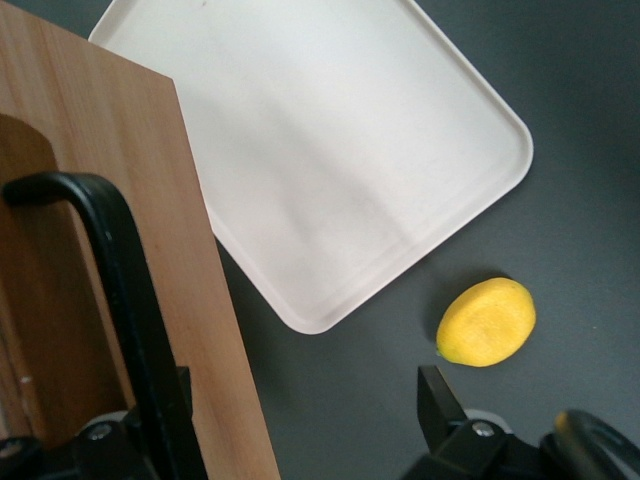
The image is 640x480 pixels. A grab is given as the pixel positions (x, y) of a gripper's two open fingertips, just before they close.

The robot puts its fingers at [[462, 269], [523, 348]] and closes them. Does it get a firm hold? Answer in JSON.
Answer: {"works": true}

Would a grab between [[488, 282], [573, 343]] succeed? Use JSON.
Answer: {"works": false, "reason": "finger_hits_object"}

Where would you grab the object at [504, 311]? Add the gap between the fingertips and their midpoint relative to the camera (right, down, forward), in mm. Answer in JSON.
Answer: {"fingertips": [[445, 280], [511, 357]], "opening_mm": 87, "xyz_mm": [132, 68, 330]}

